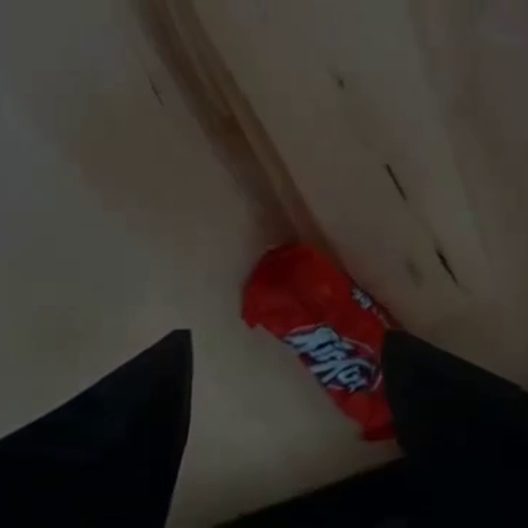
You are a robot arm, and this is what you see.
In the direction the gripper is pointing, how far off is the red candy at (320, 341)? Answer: Projected onto the approach axis, the distance from the fingertips to the red candy at (320, 341) comes to 2.5 centimetres.
